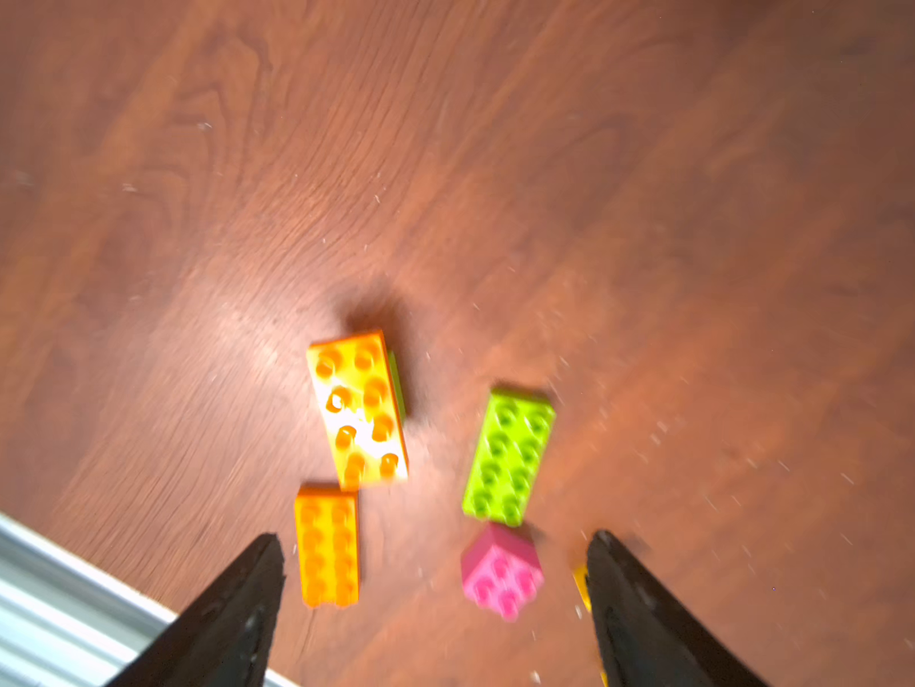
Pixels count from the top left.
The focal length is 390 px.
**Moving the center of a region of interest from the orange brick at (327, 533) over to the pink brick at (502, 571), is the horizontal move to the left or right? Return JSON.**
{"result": "right"}

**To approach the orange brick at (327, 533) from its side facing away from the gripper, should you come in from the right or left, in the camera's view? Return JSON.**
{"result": "left"}

